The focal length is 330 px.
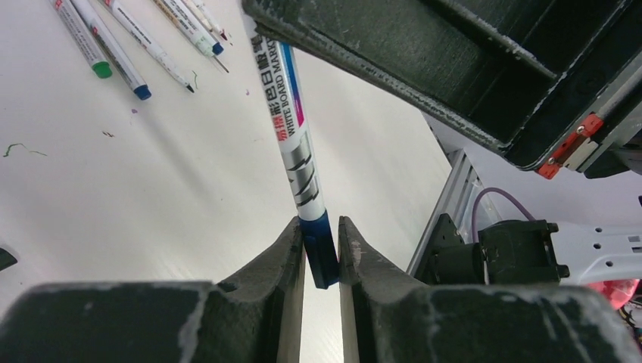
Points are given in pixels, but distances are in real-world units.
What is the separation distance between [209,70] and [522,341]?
1.014ft

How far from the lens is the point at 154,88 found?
0.250m

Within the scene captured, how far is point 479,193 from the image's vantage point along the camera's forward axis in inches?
25.95

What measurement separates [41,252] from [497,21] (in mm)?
237

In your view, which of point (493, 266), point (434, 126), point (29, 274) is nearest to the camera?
point (29, 274)

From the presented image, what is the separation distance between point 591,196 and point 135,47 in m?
0.746

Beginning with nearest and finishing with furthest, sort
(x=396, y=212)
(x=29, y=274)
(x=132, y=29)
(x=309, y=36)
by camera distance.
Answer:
(x=309, y=36), (x=29, y=274), (x=132, y=29), (x=396, y=212)

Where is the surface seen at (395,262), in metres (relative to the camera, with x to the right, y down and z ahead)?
(0.085, 0.098, 0.401)

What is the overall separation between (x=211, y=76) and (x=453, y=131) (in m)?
0.510

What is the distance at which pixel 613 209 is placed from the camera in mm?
599

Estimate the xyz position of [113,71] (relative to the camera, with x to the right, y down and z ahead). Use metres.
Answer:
(-0.152, -0.080, 0.232)

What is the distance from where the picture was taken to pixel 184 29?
0.914ft

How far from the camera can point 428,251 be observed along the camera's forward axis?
17.49 inches

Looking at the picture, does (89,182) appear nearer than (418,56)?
No

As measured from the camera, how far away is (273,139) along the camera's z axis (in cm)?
32.1

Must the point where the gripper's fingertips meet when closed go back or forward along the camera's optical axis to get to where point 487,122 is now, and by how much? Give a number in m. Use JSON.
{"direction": "back", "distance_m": 0.053}

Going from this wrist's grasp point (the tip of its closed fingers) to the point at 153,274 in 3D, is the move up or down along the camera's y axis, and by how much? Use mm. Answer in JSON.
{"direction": "down", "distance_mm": 42}

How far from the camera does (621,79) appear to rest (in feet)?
0.257

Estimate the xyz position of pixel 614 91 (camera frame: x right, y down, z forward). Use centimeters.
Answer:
(7.2, -2.3, 8.0)

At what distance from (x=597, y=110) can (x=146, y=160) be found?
246mm

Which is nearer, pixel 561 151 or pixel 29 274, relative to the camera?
pixel 561 151

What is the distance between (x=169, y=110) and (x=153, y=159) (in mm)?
44

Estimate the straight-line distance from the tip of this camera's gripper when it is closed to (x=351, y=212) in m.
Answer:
0.224

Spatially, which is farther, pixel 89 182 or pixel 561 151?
pixel 89 182

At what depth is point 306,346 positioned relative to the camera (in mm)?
279

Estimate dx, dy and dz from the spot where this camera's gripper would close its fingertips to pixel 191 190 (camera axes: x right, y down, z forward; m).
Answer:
(-0.100, -0.012, 0.099)

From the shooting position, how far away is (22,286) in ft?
0.556
